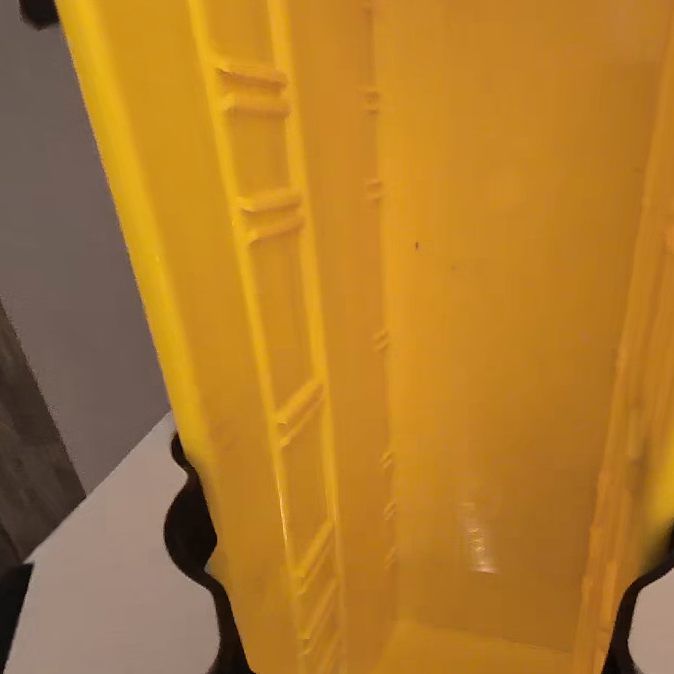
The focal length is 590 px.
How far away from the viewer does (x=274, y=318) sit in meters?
0.14

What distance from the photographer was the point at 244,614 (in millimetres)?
139

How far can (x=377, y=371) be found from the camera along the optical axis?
20.1cm

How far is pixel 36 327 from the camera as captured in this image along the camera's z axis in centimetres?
57.4

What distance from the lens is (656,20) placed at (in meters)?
0.15

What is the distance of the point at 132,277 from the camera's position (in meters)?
0.51

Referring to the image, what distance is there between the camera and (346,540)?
188 mm

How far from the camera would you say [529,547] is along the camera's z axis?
0.681 ft
